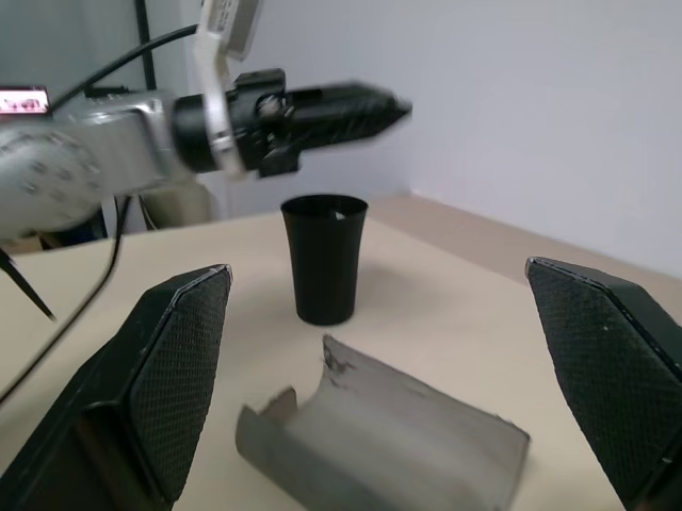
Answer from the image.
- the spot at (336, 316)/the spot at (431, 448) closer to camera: the spot at (431, 448)
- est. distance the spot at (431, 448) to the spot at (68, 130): 29 centimetres
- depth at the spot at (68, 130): 22 centimetres
